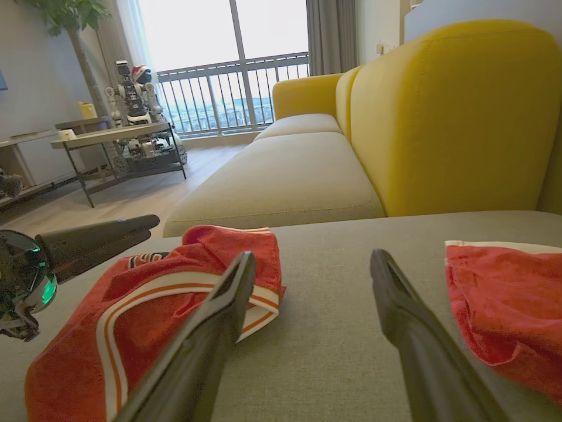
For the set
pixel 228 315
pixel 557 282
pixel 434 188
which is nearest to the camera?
pixel 228 315

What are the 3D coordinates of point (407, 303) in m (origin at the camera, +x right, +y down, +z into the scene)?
(0.036, 0.026, 0.077)

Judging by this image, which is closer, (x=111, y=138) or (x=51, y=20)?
(x=111, y=138)

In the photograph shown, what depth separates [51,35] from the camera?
10.182 ft

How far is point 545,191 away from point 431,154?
0.877 ft

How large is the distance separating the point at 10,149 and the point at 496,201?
3006 millimetres

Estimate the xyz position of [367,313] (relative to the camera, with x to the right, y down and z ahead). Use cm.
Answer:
(8.6, 10.2, 27.4)

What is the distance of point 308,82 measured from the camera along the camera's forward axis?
2817 mm

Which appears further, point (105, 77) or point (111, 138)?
point (105, 77)

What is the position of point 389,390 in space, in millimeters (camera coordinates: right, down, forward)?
(82, 137, 203)

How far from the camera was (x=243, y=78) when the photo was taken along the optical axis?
401.1 centimetres

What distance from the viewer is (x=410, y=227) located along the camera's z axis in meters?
0.436

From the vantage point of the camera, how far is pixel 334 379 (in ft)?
0.718

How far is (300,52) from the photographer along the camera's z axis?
12.337ft

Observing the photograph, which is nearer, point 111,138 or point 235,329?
point 235,329

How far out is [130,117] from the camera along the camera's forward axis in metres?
2.945

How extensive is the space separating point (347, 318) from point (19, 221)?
2644 mm

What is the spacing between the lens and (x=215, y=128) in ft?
14.146

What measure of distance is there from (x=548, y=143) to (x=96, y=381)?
775 millimetres

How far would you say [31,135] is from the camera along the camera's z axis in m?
2.483

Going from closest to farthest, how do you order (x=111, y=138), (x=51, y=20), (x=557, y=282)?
1. (x=557, y=282)
2. (x=111, y=138)
3. (x=51, y=20)

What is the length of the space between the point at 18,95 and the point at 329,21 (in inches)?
124.31

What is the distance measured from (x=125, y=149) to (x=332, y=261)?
10.670 feet
